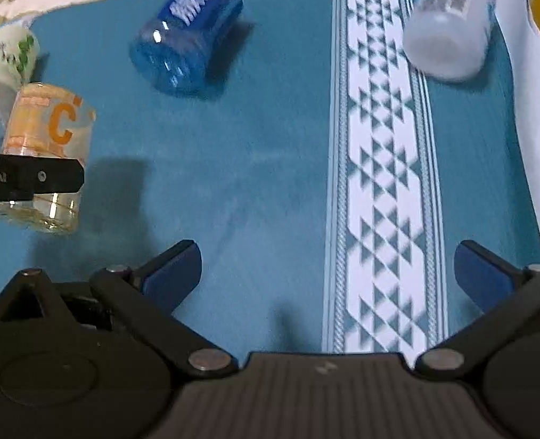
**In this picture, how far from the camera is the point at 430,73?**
~25.8 cm

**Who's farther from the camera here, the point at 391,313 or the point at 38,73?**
the point at 38,73

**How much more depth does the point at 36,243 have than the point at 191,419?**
~25.1 cm

